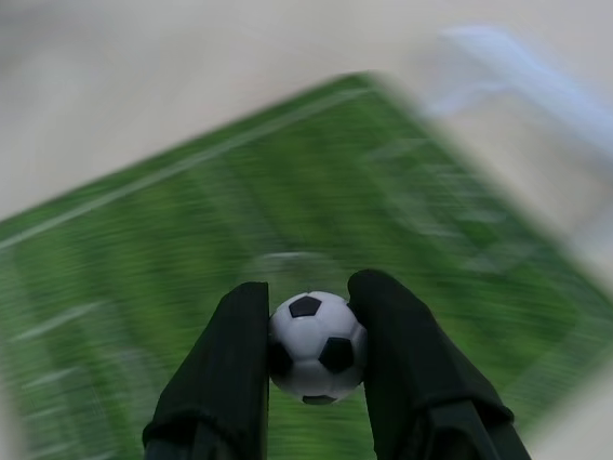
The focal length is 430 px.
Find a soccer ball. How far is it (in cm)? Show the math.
Position in the image: (316, 332)
Edge pixels: (317, 292), (317, 404)
Size in the image = 404 - 292 = 112 px
True size: about 2.2 cm
Depth = focal length * true size / size in the image = 430 * 2.2 / 112 = 8.4 cm
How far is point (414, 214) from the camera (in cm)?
20.3
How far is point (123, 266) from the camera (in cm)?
19.1
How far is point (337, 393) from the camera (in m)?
0.083
